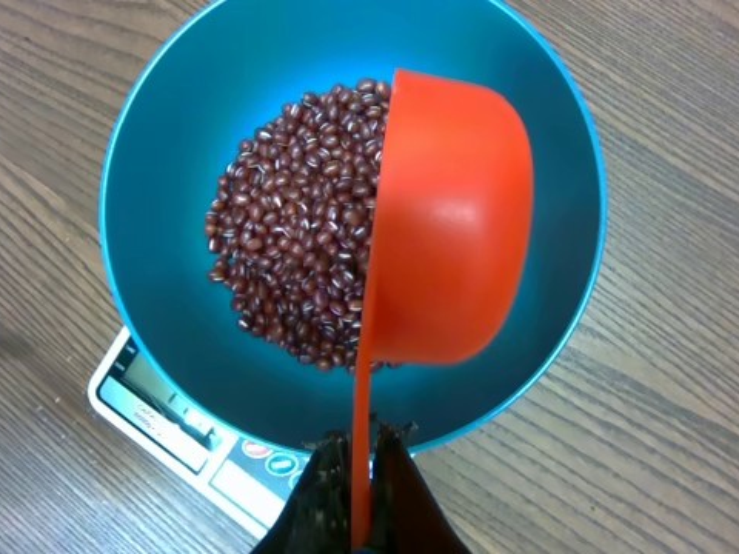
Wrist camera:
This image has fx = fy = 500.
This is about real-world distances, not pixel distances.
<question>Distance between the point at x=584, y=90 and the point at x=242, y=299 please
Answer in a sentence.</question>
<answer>They're about 20.7 centimetres apart.</answer>
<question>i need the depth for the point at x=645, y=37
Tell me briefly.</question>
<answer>Approximately 26.4 centimetres.</answer>
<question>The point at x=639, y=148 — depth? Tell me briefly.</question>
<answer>26.0 centimetres from the camera.</answer>
